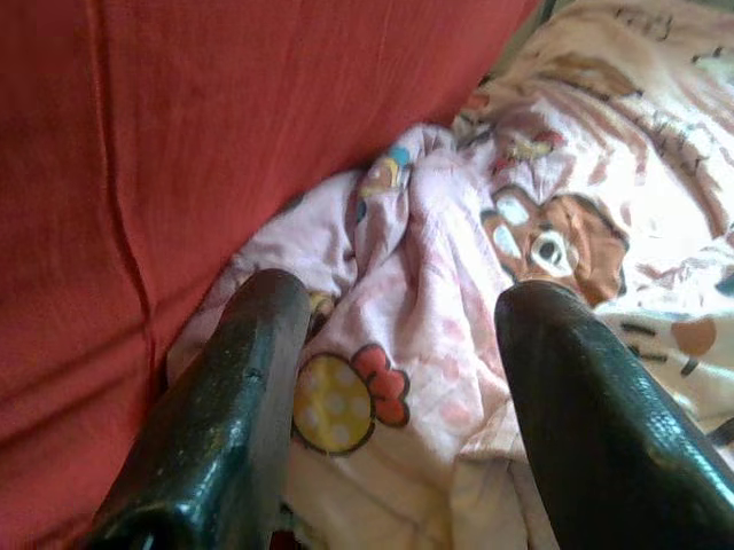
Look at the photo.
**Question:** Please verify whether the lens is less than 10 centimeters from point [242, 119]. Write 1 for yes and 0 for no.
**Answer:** 0

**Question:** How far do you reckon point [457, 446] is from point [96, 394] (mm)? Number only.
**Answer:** 220

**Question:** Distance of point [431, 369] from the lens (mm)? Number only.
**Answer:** 313

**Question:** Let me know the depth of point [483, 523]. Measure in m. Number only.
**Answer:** 0.279

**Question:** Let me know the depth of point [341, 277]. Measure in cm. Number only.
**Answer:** 38.0

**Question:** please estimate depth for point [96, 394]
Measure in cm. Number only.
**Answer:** 26.4

